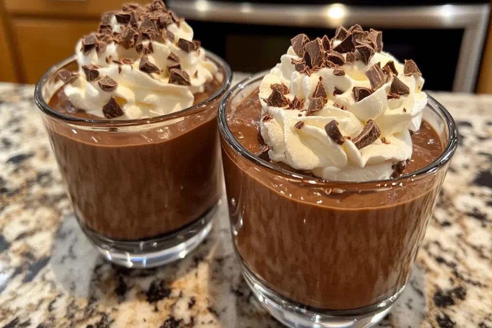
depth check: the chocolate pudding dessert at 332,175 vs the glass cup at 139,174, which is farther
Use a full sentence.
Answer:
Of the chocolate pudding dessert at 332,175 and the glass cup at 139,174, the camera is farther from the glass cup.
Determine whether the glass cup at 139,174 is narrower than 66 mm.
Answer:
No
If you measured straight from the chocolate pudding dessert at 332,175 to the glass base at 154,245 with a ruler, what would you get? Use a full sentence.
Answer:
Measured point to point, the chocolate pudding dessert at 332,175 and the glass base at 154,245 are 102 mm apart.
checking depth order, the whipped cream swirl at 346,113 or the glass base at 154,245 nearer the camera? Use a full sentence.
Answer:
Of the whipped cream swirl at 346,113 and the glass base at 154,245, the one in front from the camera's view is the whipped cream swirl.
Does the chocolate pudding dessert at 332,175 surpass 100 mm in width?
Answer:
No
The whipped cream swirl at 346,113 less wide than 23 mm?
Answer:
No
